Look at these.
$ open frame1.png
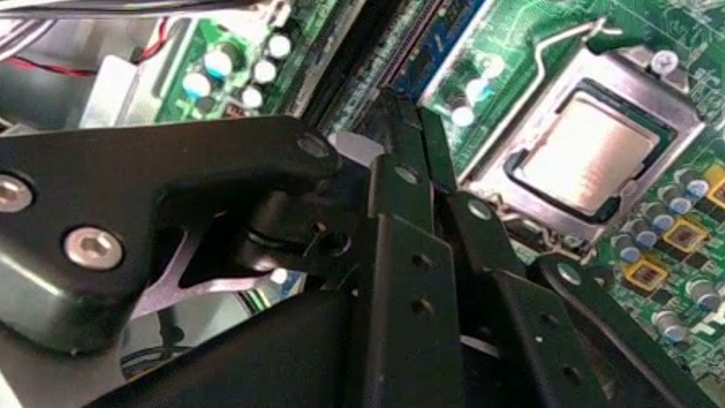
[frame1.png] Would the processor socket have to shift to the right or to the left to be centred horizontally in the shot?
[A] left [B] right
A
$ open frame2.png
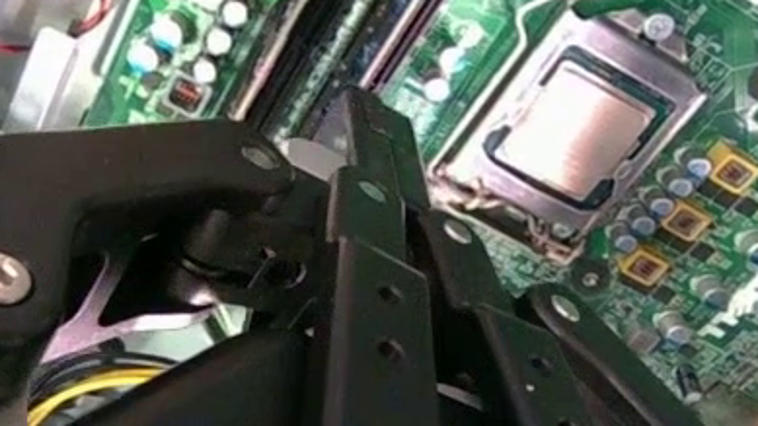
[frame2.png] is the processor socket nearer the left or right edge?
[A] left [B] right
B
